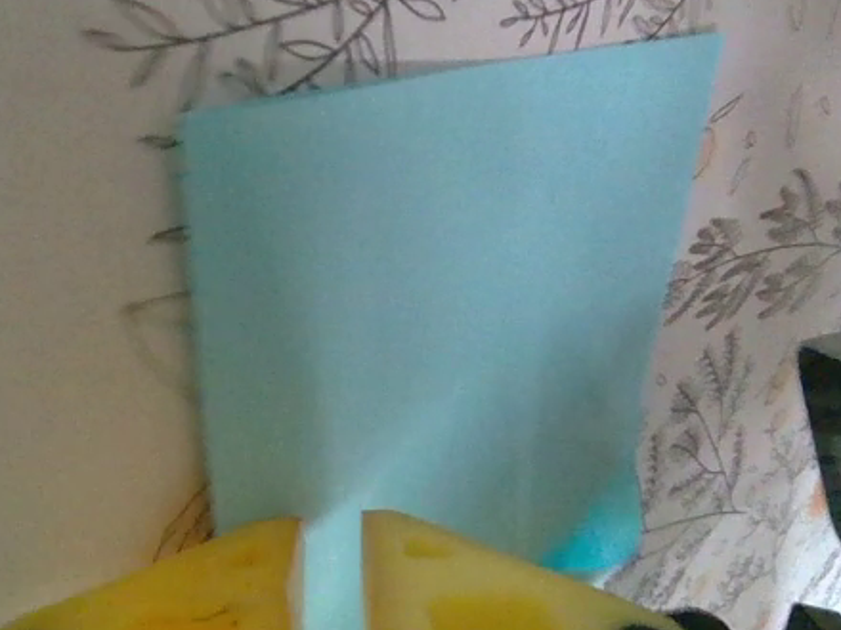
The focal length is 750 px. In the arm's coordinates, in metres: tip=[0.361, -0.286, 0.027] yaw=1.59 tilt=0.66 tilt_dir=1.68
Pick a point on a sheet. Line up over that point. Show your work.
Sheet: at (448, 298)
Going straight down, the gripper lands at: (301, 520)
Gap right in the image: about 0.024 m
Gap up in the image: about 0.026 m
Image right, in the arm's axes = (cos(yaw), sin(yaw)) = (cos(1.59), sin(1.59)) = (-0.019, 1.000)
Image up, in the arm's axes = (-sin(yaw), cos(yaw)) = (-1.000, -0.019)
Move = gap right * image right + gap up * image up = 0.024 * (-0.019, 1.000) + 0.026 * (-1.000, -0.019) = (-0.026, 0.024) m
Goal = tip + move = (0.361, -0.286) + (-0.026, 0.024) = (0.335, -0.262) m
Length of the move = sqrt((-0.026)^2 + 0.024^2) = 0.035 m
Lined up to begin with (within 0.02 m)? 0.035 >= 0.02, so no
